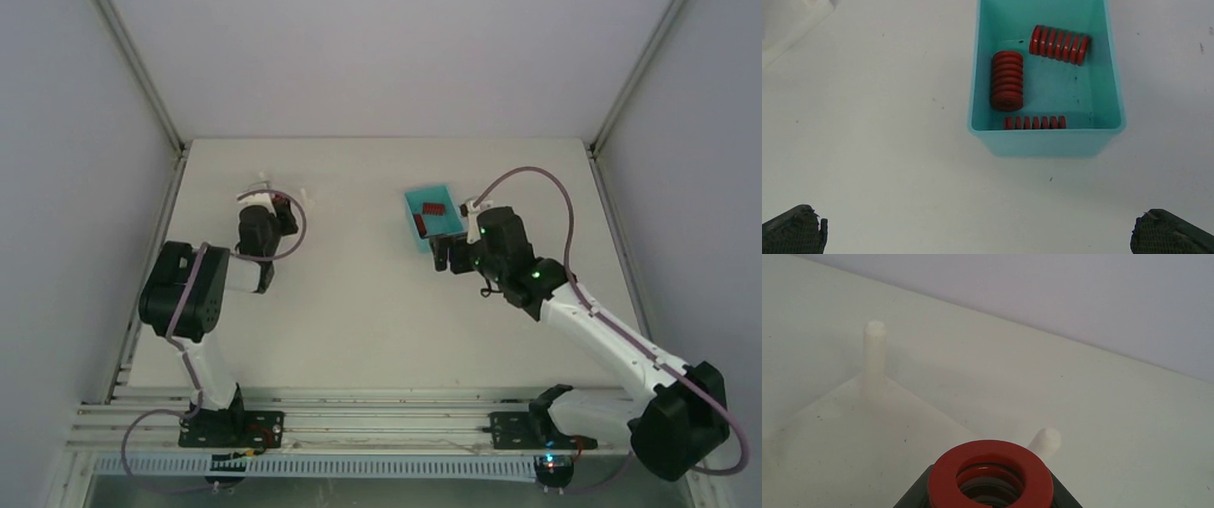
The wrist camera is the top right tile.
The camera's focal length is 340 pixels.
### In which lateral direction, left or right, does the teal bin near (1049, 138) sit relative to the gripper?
The answer is right.

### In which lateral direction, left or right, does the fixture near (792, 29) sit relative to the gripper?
The answer is left.

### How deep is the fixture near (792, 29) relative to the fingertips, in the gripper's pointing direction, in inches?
I'd say 13.6 in.

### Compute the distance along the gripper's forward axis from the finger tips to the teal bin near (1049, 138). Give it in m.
0.137 m or so.

